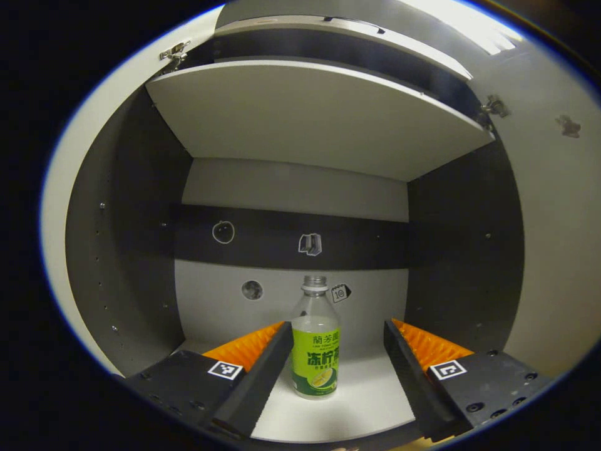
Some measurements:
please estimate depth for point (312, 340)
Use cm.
19.0 centimeters.
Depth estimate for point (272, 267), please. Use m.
0.353 meters.
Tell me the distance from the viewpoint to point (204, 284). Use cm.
33.4 centimeters.
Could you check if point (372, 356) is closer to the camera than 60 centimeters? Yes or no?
Yes.
